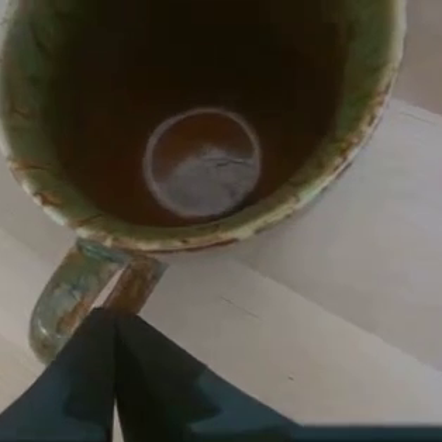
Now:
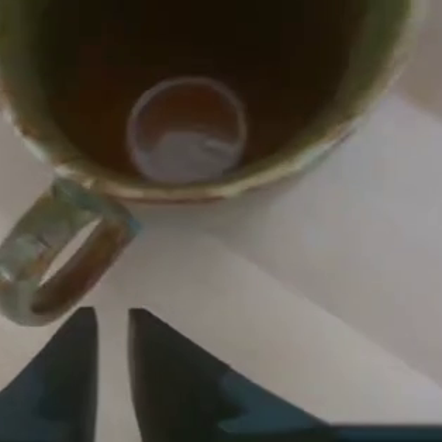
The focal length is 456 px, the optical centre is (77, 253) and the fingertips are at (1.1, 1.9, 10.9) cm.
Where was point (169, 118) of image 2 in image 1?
[184, 148]
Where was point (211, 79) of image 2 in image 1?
[221, 110]
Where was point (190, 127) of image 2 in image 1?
[205, 152]
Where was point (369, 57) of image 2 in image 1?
[359, 86]
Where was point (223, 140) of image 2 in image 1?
[239, 160]
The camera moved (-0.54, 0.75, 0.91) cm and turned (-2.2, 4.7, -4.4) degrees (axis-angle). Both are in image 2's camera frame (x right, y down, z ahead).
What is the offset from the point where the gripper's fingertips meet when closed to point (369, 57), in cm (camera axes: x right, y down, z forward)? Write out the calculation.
Same point in image 1: (359, 86)
Lens distortion: small
With the camera's turn undone = (359, 86) rotated by (2.2, -4.7, 4.4) degrees = (325, 94)
Disparity in x = 325 - 369 = -44 px
Pixels from centre = 325 - 77 = 248 px
Depth = (focal length * move right - pixels from centre * move ahead) / disparity = (456 * (-0.54) - 248 * 0.91) / (-44) = (-246.24 - 225.68) / (-44) = -471.92 / (-44) = 10.7 cm
Right of the camera = (x - centre x) * depth / focal length = (369 - 77) * 10.7 / 456 = 6.9 cm
Down from the camera = (y - centre y) * depth / focal length = (57 - 253) * 10.7 / 456 = -4.6 cm
Offset = (right, down, depth) - fingertips = (6.9, -4.6, 10.7) - (1.1, 1.9, 10.9) = (5.8, -6.5, -0.2) cm
Is that point where the fingertips would close? no
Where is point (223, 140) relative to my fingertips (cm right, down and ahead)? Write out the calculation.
Same point in image 1: (239, 160)
Lens distortion: small
With the camera's turn undone = (239, 160) rotated by (2.2, -4.7, 4.4) degrees = (206, 155)
Disparity in x = 206 - 223 = -17 px
Pixels from centre = 206 - 77 = 129 px
Depth = (focal length * move right - pixels from centre * move ahead) / disparity = (456 * (-0.54) - 129 * 0.91) / (-17) = (-246.24 - 117.39) / (-17) = -363.63 / (-17) = 21.4 cm
Right of the camera = (x - centre x) * depth / focal length = (223 - 77) * 21.4 / 456 = 6.9 cm
Down from the camera = (y - centre y) * depth / focal length = (140 - 253) * 21.4 / 456 = -5.3 cm
Offset = (right, down, depth) - fingertips = (6.9, -5.3, 21.4) - (1.1, 1.9, 10.9) = (5.8, -7.2, 10.5) cm
Is that point where the fingertips would close? no
